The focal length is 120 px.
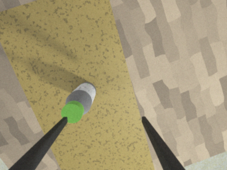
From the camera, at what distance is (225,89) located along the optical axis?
1.008 ft

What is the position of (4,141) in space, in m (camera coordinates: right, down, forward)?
(-0.282, 0.146, 0.319)

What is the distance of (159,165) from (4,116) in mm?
433

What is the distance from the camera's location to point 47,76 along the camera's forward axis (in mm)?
285

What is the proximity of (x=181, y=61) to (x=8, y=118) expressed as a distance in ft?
1.470

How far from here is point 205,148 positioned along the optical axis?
0.344 metres

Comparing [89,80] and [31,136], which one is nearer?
[89,80]

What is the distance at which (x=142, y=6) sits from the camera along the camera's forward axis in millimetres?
259

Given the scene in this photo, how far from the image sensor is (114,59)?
11.08 inches

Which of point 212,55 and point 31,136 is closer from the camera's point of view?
point 212,55

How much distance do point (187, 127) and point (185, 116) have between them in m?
0.033

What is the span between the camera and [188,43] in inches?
11.00

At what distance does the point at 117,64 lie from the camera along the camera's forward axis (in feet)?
0.932

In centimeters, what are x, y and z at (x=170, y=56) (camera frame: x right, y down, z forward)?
(13.3, -6.8, 28.4)

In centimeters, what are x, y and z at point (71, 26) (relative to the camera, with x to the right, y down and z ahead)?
(-9.0, -12.8, 26.3)

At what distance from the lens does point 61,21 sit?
0.855 ft

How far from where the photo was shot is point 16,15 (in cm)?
25.5

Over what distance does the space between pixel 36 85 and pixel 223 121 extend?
49.3 cm

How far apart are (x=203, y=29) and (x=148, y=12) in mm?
133

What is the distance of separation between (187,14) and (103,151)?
0.393 metres
